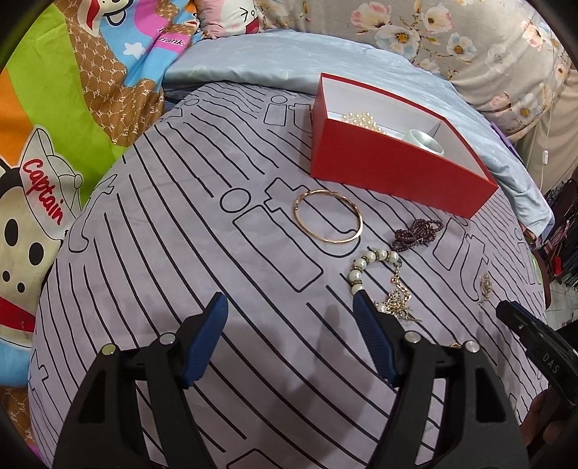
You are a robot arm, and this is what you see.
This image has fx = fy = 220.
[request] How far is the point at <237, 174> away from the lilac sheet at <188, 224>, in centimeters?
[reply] 6.8 centimeters.
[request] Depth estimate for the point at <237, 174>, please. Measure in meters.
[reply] 0.201 meters.
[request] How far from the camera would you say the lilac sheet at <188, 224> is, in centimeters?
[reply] 16.4 centimeters.
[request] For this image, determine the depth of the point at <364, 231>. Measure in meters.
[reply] 0.188 meters.
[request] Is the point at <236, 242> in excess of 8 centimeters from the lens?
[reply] Yes.
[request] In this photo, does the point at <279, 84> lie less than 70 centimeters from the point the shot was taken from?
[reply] Yes.
